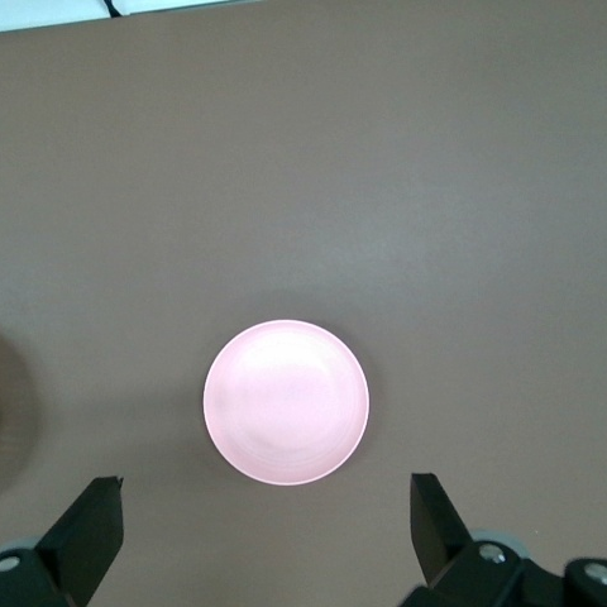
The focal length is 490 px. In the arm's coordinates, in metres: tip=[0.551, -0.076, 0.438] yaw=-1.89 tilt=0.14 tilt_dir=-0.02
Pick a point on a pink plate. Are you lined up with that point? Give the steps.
Pink plate: at (286, 395)
Where the gripper would land: (302, 360)
Gap right in the image ~ -0.021 m
Gap up in the image ~ -0.043 m
Image right, in the arm's axes = (cos(yaw), sin(yaw)) = (cos(-1.89), sin(-1.89)) = (-0.314, -0.949)
Image up, in the arm's axes = (-sin(yaw), cos(yaw)) = (0.949, -0.314)
Move = gap right * image right + gap up * image up = -0.021 * (-0.314, -0.949) + (-0.043) * (0.949, -0.314) = (-0.034, 0.033) m
New position = tip + move = (0.551, -0.076) + (-0.034, 0.033) = (0.517, -0.043) m
Length of the move = sqrt((-0.034)**2 + 0.033**2) = 0.047 m
Lined up (within 0.02 m)? 0.047 >= 0.02, so no
